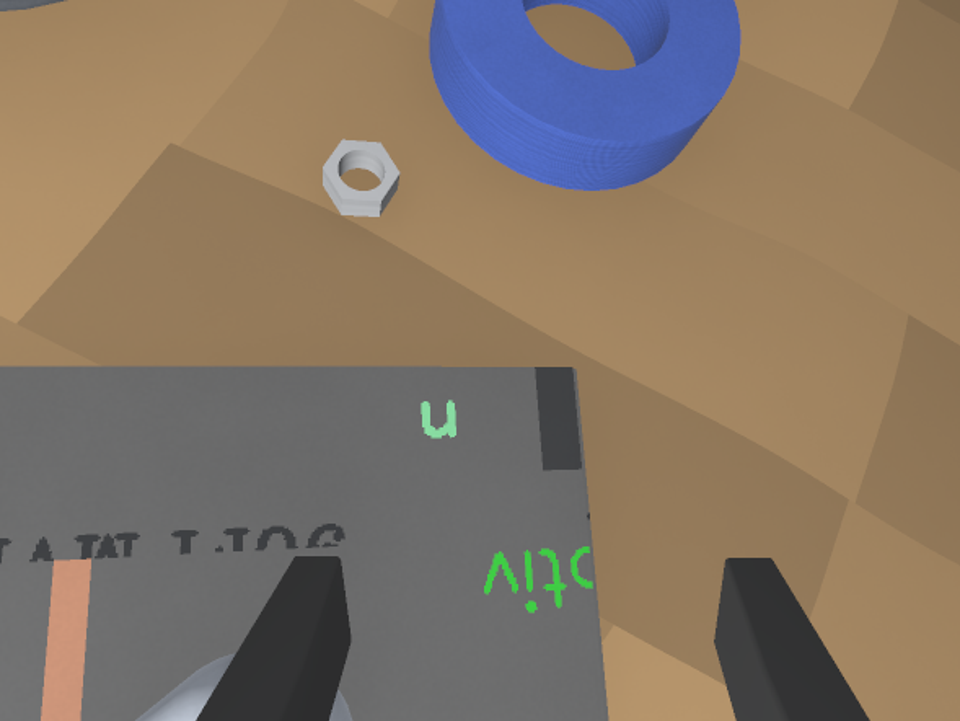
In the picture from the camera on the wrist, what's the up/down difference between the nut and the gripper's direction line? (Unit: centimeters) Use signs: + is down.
-3.2
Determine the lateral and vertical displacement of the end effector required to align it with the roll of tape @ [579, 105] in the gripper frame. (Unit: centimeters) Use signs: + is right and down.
(0.9, -4.2)
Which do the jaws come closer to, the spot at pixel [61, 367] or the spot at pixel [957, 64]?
spot at pixel [61, 367]
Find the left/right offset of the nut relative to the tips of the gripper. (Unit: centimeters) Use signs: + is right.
-3.4
